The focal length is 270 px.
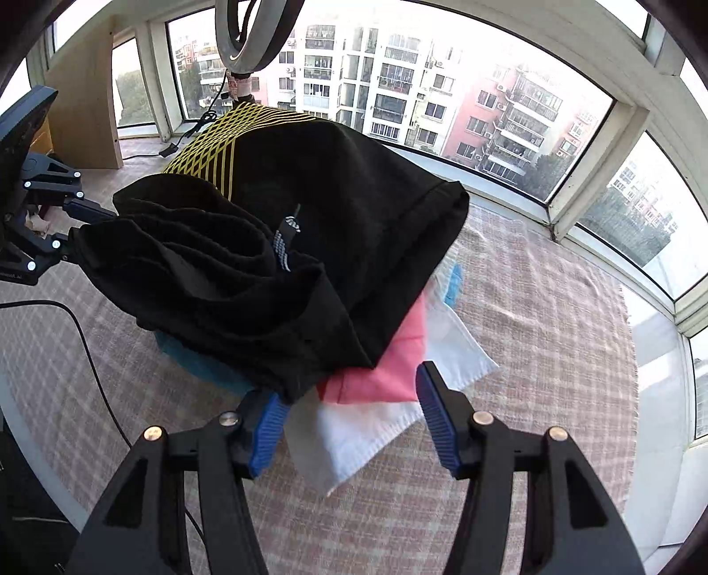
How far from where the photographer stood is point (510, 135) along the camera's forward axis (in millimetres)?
341

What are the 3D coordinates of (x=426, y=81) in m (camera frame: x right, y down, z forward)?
(0.109, -0.330, 0.314)

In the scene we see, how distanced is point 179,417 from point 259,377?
0.20 meters

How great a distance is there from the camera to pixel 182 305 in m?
0.11

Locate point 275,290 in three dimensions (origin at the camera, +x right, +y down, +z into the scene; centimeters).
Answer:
(-3.3, -0.2, 10.9)

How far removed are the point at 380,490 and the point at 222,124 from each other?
37.8 cm

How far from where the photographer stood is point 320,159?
180mm

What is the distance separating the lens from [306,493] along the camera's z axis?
20.0 centimetres

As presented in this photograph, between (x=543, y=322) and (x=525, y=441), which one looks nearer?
(x=525, y=441)

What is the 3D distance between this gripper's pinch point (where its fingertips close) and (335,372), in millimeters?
11

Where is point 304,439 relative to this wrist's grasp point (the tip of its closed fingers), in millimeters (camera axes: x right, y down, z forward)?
(-29, 42, 3)

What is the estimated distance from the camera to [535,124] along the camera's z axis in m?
0.30

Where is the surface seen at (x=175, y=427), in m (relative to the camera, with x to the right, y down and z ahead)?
(-0.185, 0.136, 0.210)

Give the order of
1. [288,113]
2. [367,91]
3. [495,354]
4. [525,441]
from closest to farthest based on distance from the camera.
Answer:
[525,441]
[288,113]
[495,354]
[367,91]

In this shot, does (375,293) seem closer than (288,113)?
Yes

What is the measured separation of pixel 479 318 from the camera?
11.97 inches

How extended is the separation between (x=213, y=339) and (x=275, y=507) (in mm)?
199

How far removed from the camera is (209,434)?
6.3 cm

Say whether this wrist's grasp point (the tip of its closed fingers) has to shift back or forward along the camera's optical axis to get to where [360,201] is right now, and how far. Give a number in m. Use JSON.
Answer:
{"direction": "forward", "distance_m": 0.037}

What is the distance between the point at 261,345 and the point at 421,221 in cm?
12.0

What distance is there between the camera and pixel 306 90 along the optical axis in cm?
37.6

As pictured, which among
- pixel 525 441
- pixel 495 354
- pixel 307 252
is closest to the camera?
pixel 525 441

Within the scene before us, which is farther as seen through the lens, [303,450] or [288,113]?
[288,113]

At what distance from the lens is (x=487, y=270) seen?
33.9 centimetres

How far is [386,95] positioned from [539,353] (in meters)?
0.45

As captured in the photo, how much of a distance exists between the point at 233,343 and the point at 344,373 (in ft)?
0.18

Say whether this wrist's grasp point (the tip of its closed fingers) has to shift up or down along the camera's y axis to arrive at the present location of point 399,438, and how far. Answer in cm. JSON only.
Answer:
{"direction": "down", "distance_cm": 10.2}
